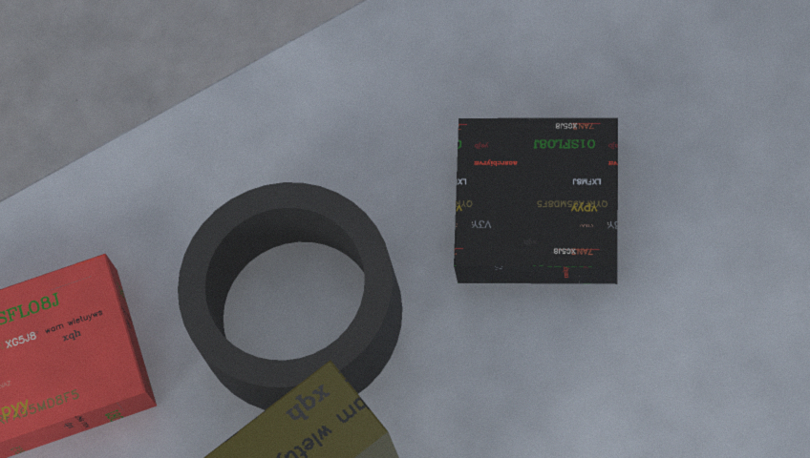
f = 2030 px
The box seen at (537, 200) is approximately 8 cm in width.
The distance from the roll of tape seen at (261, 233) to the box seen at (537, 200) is 14 cm.
